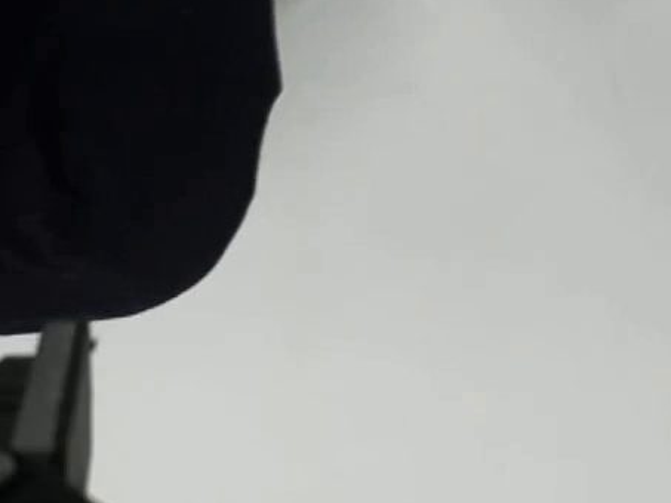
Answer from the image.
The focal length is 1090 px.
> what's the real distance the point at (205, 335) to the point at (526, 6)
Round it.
I'd say 25 centimetres.
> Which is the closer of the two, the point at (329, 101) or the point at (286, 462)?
Should be the point at (329, 101).
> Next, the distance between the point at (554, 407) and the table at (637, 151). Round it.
Approximately 16 centimetres.
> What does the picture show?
It shows a dark, cloth-like shape and part of what looks like a gripper against a mostly empty pale surface.
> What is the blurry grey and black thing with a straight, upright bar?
It appears to be part of the gripper that the camera is mounted on.
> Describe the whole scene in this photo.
A plain, pale grey surface fills most of the view. A very dark shape with a curved edge, which looks like fabric, covers the upper left. Below it, in the lower left corner, is a blurry grey and black part that is probably the gripper.
